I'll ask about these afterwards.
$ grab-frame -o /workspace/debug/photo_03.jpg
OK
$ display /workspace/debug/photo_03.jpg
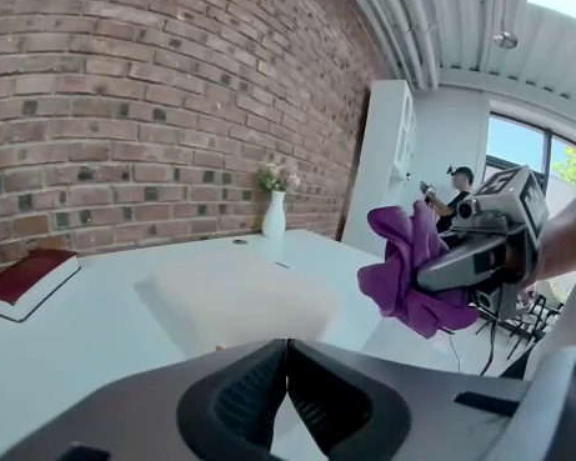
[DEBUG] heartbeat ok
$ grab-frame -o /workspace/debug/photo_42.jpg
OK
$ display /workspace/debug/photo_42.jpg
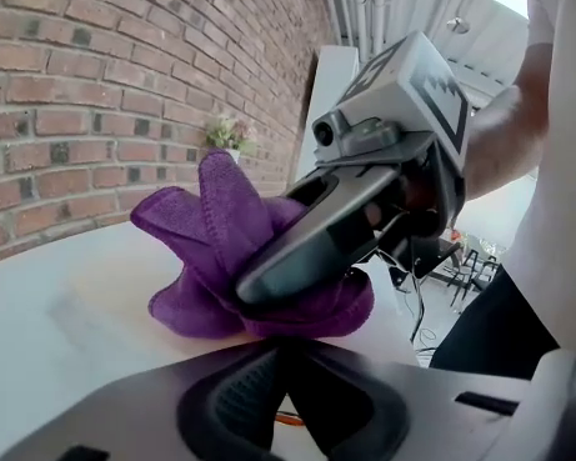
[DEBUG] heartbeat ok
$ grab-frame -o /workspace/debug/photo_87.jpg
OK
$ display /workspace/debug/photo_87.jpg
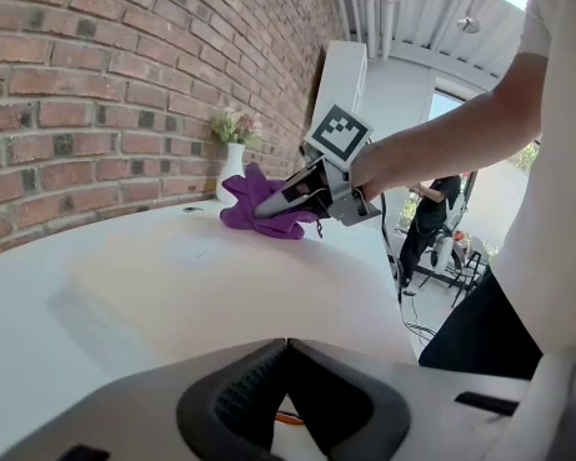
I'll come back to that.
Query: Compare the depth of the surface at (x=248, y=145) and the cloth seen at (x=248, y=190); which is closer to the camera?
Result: The cloth seen at (x=248, y=190)
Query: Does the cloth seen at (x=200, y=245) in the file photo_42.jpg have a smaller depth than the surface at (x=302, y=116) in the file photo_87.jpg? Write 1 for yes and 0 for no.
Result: 1
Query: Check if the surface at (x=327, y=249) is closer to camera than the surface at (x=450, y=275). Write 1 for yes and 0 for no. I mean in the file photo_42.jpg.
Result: 1
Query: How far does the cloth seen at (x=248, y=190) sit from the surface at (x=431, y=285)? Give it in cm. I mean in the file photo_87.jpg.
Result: 289.6 cm
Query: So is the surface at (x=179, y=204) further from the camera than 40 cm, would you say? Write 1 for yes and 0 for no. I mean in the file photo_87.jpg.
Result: 1
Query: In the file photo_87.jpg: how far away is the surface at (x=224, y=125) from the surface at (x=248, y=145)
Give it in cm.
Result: 11.6 cm
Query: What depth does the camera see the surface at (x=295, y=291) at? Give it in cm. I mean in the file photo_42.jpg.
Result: 10.8 cm
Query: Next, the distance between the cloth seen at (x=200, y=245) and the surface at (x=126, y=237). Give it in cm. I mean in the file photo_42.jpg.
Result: 35.9 cm
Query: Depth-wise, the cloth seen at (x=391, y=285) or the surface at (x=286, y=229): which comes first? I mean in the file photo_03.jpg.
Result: The cloth seen at (x=391, y=285)
